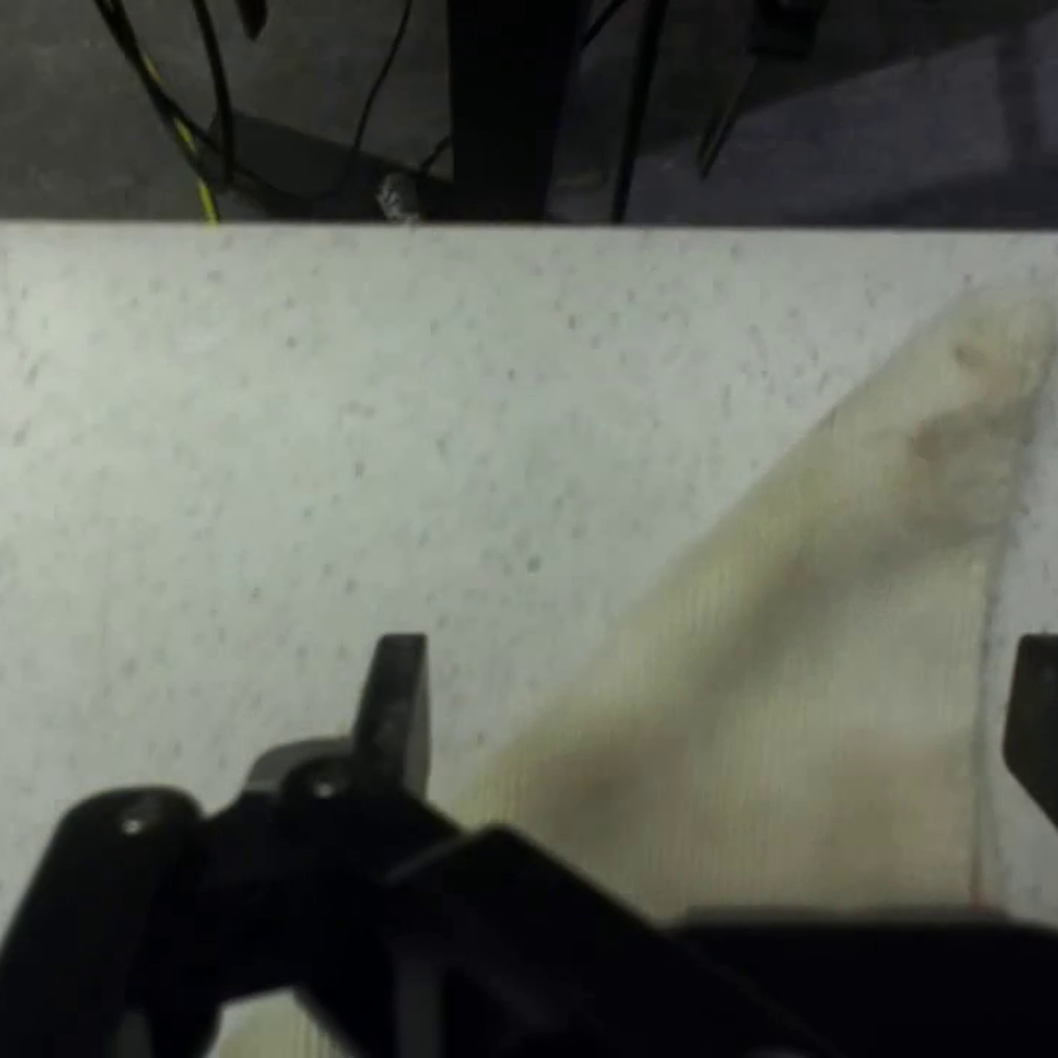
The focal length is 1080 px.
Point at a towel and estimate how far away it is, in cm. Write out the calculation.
Pixel: (826, 720)
Edges: (716, 523), (985, 779)
Span in pixels = sqrt((985 - 716)**2 + (779 - 523)**2) = 371 px
True span ~ 7.4 cm
Distance = focal length * true span / span in pixels = 1080 * 7.4 / 371 = 21.5 cm
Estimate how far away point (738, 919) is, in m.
0.195
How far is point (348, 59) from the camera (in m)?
1.172
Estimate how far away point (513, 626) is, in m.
0.216
